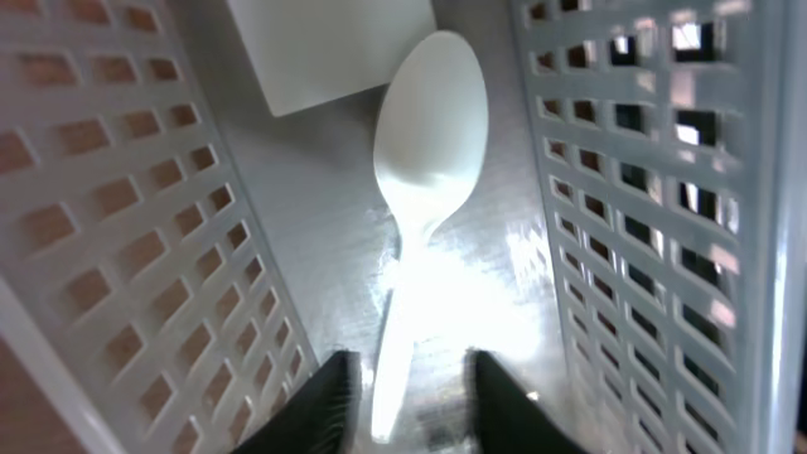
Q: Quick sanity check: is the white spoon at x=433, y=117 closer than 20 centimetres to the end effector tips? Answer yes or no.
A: Yes
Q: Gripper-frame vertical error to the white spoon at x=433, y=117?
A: Up by 4.4 centimetres
